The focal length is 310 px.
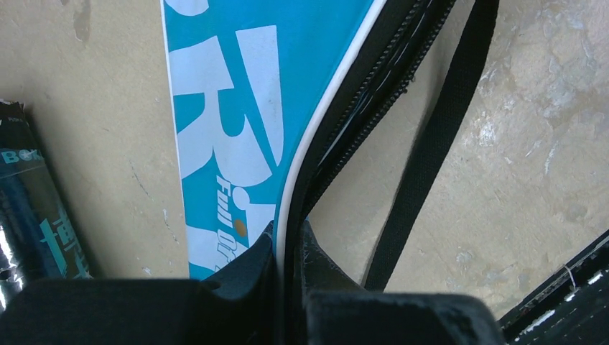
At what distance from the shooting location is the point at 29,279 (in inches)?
8.09

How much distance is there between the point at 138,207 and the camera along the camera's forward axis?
0.798ft

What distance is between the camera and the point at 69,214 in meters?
0.25

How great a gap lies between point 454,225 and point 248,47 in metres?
0.18

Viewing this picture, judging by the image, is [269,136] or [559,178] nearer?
[269,136]

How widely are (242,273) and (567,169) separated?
221mm

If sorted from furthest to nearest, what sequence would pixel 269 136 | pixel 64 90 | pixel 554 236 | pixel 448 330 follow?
pixel 64 90 → pixel 554 236 → pixel 269 136 → pixel 448 330

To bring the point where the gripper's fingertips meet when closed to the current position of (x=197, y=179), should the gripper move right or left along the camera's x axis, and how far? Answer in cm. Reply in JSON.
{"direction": "left", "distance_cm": 6.9}

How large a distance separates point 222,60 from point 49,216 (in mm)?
174

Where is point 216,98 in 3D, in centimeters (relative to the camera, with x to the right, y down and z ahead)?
(-5.5, -4.6, 18.2)

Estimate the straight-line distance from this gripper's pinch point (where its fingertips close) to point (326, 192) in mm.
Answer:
77

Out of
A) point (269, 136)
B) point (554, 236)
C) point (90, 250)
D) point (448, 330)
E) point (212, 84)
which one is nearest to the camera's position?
point (448, 330)

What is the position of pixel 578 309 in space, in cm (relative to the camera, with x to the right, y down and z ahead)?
(18.7, 9.3, 21.2)

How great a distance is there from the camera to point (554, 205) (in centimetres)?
20.4

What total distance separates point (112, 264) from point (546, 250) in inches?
13.12

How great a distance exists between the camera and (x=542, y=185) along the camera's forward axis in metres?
0.20

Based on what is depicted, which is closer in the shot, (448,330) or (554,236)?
(448,330)

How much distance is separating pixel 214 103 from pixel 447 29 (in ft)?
0.50

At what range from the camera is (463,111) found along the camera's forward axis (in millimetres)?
200

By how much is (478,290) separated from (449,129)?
0.392ft

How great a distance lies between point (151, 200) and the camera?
241 millimetres

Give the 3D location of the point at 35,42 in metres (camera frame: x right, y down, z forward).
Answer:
(-0.204, -0.099, 0.228)

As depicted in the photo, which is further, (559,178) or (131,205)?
(131,205)

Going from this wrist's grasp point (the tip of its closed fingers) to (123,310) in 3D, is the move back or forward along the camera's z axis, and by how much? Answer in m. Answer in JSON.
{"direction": "back", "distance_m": 0.117}

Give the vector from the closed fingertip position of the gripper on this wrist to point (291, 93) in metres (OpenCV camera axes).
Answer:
(-0.001, -0.065, 0.002)

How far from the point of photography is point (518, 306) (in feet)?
0.72
